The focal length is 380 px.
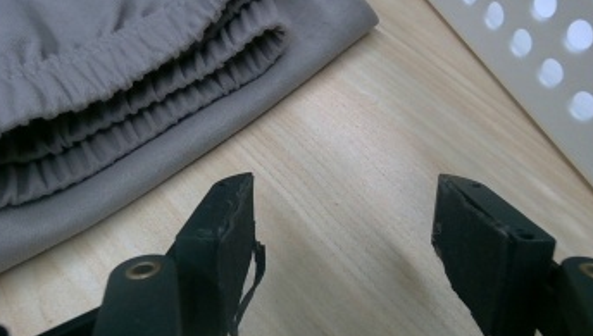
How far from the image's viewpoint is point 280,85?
14.4 centimetres

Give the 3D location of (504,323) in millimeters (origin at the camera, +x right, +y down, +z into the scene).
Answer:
(39, 29, 68)

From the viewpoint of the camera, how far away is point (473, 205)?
0.256 ft

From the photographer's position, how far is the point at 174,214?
0.129 m

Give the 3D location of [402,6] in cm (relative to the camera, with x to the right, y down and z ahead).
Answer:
(4.8, -7.3, 16.9)

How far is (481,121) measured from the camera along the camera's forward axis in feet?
0.456

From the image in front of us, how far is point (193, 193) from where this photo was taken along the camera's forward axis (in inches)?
5.20

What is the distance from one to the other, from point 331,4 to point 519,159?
0.302 ft

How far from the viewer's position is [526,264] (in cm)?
6.5

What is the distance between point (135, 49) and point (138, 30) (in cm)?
1.2

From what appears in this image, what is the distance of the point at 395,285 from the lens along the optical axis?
113 mm

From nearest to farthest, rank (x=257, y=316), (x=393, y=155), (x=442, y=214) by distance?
(x=442, y=214) → (x=257, y=316) → (x=393, y=155)

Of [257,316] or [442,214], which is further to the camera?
[257,316]

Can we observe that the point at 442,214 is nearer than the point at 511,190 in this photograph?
Yes

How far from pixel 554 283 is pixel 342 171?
7.8cm

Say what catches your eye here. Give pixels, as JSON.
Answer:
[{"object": "gathered band", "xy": [121, 99]}]

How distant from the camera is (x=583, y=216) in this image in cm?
11.9

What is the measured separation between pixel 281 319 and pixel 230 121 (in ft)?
0.231
